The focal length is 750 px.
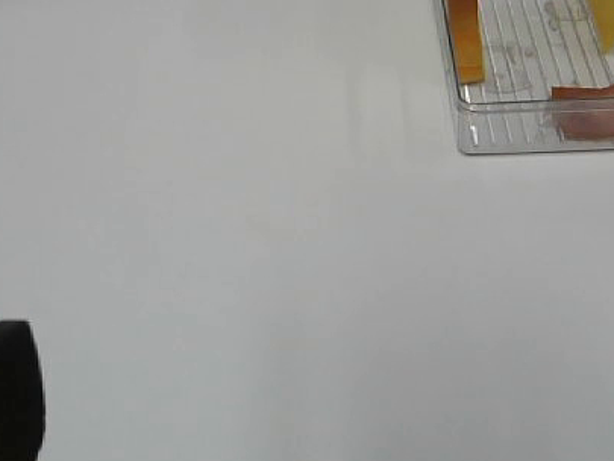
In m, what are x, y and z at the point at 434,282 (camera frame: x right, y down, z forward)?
(0.070, 0.029, 0.414)

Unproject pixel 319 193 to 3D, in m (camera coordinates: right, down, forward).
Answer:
(0.007, -0.023, 0.457)

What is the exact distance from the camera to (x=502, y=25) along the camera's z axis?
0.538m

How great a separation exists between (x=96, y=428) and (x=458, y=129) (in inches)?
10.53

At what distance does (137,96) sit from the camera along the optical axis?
1.692 feet

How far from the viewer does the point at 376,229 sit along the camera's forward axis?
43.8cm

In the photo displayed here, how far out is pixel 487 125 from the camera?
457mm

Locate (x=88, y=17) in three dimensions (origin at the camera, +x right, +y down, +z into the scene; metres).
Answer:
(-0.166, -0.163, 0.570)

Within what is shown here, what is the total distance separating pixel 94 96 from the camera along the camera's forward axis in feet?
1.700

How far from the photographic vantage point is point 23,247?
445mm

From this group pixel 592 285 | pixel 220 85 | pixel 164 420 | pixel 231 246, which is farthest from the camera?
pixel 220 85

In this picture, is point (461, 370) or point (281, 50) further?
point (281, 50)

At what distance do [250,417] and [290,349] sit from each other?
4.0cm

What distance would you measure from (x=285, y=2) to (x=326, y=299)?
267mm

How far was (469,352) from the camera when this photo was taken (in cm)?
38.8

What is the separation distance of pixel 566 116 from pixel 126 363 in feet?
0.942

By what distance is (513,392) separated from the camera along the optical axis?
374 millimetres

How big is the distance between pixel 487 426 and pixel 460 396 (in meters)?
0.019

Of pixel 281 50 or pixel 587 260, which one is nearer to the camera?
pixel 587 260

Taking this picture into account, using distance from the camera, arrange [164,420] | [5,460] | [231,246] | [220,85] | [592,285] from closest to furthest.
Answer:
[5,460], [164,420], [592,285], [231,246], [220,85]

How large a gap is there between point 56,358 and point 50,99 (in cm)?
20.0

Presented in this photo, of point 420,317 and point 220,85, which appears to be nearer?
point 420,317

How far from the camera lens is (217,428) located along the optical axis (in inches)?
14.74
